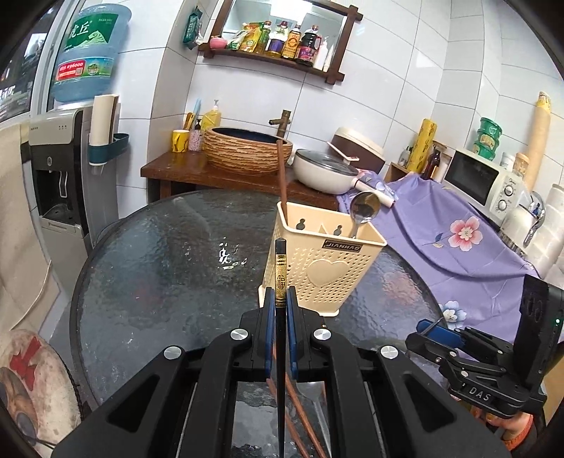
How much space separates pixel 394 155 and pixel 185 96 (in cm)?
129.8

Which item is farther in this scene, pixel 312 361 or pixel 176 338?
pixel 176 338

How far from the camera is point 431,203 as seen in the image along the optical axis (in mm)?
851

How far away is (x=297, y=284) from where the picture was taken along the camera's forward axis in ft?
0.92

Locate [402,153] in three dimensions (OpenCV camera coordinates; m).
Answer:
(0.790, -0.552, 1.186)

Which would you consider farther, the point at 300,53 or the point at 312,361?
the point at 300,53

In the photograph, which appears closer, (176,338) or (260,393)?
(260,393)

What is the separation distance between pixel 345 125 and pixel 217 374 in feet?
4.25

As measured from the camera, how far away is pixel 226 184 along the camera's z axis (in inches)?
29.16

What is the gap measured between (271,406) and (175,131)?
1.08m

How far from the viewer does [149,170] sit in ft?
2.21

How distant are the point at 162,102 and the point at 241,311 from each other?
863 millimetres

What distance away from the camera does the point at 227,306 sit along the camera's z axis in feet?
1.01

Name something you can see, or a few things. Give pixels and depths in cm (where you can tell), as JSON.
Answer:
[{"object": "cream slotted basket", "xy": [328, 267], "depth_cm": 26.6}, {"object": "black chopstick", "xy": [280, 267]}, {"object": "woven basin", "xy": [247, 148], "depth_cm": 71.3}, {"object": "purple flowered cloth", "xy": [458, 229], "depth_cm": 68.2}, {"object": "water dispenser", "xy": [60, 169]}, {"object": "round glass table", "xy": [158, 282]}]

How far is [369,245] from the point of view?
0.26 metres

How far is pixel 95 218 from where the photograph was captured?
2.023 feet

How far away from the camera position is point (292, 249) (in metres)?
0.24

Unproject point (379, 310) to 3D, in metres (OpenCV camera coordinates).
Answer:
(0.192, 0.144, 0.377)
